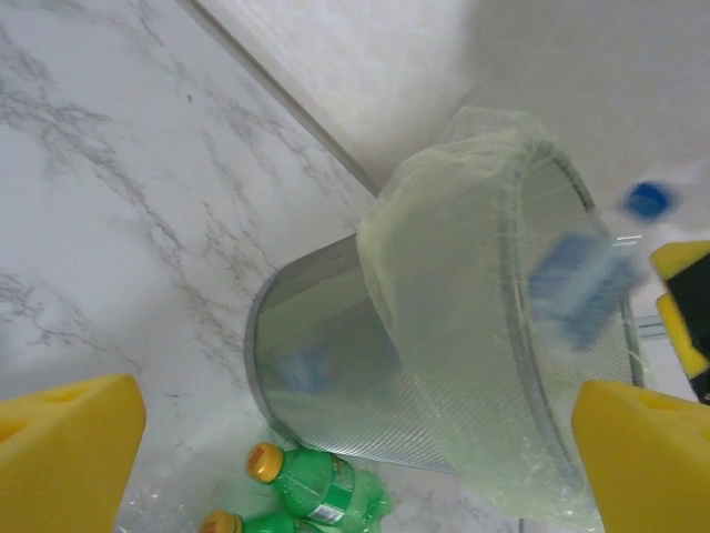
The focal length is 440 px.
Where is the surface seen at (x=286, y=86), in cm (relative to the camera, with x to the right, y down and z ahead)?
(-8.5, -22.6, 54.8)

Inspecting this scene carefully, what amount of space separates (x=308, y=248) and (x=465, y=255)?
0.299 m

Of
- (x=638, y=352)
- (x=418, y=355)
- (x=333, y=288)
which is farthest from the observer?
(x=638, y=352)

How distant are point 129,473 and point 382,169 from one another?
58.8 centimetres

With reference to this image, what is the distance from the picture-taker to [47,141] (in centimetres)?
33.4

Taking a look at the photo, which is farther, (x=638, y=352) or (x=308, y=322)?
(x=638, y=352)

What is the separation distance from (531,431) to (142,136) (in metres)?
0.388

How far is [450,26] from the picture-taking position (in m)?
0.447

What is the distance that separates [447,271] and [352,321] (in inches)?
3.83

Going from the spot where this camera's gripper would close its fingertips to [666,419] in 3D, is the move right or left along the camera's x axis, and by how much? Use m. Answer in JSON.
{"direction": "right", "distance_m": 0.052}

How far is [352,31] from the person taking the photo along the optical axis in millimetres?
476

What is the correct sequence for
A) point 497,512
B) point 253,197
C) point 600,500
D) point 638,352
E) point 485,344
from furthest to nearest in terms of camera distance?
point 497,512
point 253,197
point 638,352
point 485,344
point 600,500

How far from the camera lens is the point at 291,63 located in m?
0.528

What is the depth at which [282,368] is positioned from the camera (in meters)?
0.376

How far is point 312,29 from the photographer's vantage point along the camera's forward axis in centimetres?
48.6

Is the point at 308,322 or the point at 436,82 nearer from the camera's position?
the point at 308,322

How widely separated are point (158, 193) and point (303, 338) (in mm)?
188

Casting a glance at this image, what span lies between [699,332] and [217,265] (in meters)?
0.369

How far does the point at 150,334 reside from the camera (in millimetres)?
358

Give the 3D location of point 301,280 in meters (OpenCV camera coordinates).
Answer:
(-0.047, 0.014, 0.388)

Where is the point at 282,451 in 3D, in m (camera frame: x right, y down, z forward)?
(-0.062, 0.163, 0.378)

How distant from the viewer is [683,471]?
2.51 inches

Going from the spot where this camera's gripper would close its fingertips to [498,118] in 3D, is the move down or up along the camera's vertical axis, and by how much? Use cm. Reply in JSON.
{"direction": "up", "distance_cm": 13.3}

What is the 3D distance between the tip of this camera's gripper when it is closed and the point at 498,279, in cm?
15.0

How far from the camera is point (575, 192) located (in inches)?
15.05

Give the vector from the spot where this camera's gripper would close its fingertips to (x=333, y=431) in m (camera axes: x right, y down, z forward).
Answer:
(-0.018, 0.108, 0.264)
